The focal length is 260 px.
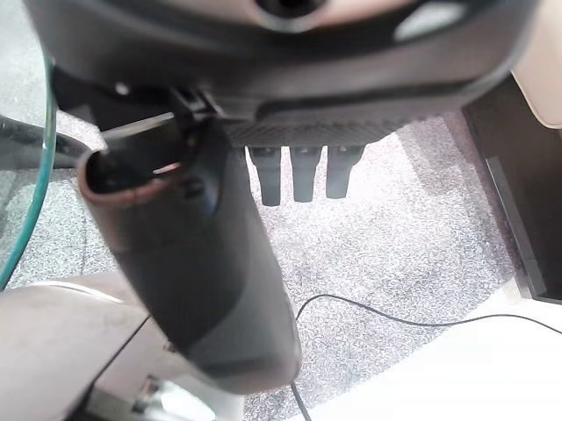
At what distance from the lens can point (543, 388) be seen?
0.635m

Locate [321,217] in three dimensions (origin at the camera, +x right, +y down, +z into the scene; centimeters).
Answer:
(9.4, -0.5, 61.3)

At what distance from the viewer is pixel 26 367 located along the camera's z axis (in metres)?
0.081

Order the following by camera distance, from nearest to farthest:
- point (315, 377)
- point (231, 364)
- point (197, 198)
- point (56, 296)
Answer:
point (197, 198)
point (231, 364)
point (56, 296)
point (315, 377)

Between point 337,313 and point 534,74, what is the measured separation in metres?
0.545

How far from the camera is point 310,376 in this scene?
583mm

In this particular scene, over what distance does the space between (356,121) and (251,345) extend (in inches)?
2.85

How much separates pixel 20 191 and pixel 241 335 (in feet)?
2.374

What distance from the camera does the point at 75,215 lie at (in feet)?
1.858

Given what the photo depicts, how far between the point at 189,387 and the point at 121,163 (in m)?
0.073

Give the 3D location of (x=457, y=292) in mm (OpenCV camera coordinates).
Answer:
(420, 176, 639)

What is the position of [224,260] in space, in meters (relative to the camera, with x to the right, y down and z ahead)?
(-0.015, 0.011, 0.070)

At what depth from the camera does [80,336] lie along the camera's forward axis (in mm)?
98

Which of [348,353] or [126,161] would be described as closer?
[126,161]

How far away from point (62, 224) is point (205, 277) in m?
0.661

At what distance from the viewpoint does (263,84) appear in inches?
1.98

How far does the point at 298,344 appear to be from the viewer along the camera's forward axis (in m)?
0.104

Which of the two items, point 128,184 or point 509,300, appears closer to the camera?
point 128,184

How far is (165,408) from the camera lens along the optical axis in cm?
8.1

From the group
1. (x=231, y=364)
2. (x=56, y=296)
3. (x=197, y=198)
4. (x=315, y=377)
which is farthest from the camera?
(x=315, y=377)

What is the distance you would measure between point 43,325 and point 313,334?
1.839 feet

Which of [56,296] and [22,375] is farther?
[56,296]

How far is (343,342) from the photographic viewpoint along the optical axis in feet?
1.961
